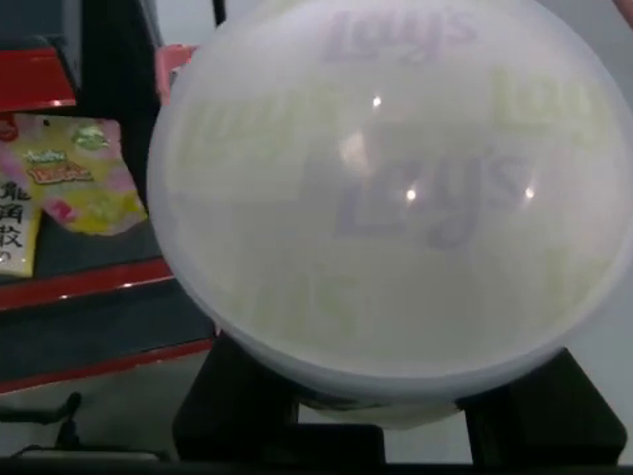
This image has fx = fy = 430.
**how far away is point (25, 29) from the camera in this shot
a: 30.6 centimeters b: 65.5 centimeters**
a

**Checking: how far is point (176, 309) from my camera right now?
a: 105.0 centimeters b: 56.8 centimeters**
a

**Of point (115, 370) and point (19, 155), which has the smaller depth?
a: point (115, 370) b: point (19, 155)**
b

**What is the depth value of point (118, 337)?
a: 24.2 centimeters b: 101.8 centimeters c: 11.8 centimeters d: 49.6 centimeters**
b

